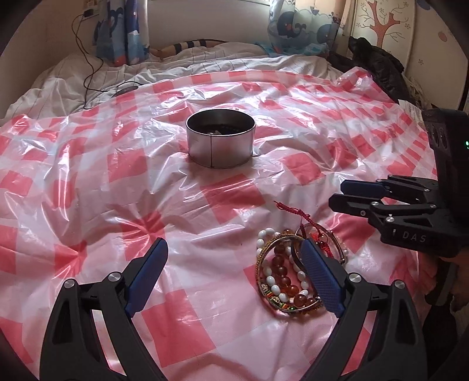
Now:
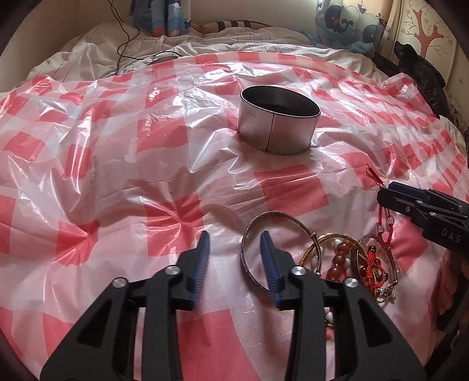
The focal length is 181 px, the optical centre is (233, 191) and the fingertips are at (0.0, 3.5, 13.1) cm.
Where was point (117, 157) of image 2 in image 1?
[94, 188]
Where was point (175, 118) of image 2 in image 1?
[136, 150]
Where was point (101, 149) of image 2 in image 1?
[81, 182]
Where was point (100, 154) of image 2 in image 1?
[81, 187]
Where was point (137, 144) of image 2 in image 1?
[108, 175]
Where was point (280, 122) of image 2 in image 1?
[219, 142]
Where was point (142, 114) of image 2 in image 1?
[110, 148]
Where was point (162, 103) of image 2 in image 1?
[126, 137]
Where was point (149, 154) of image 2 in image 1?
[119, 182]
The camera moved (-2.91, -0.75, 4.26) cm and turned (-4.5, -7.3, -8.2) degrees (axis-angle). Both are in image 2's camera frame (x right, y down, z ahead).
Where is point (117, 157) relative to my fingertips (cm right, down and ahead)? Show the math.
Match in image 1: (94, 188)
Lens distortion: too large to triangulate
Depth: about 15.6 cm
Right of the camera: about -11.9 cm
Down from the camera: about -3.4 cm
From the fingertips = (right, down, depth) - fingertips = (-11.9, -3.4, 15.6) - (0.0, 3.5, 13.1) = (-11.9, -6.9, 2.5) cm
Between the fingers? no
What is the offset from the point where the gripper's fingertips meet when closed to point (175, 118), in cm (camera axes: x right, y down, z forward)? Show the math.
Match in image 1: (136, 150)
Lens distortion: too large to triangulate
Depth: about 19.9 cm
Right of the camera: about -7.0 cm
Down from the camera: about -8.8 cm
From the fingertips = (right, down, depth) - fingertips = (-7.0, -8.8, 19.9) - (0.0, 3.5, 13.1) = (-7.0, -12.3, 6.8) cm
Between the fingers? no
